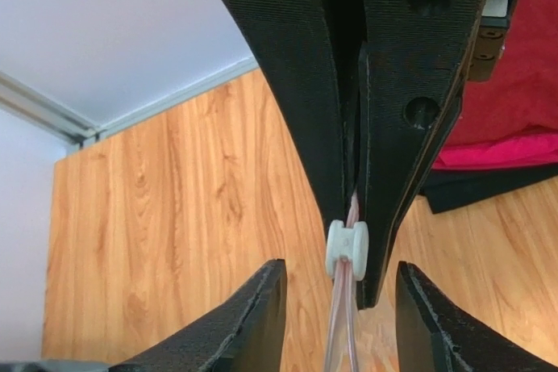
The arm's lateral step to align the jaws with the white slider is 2 millimeters to the right.
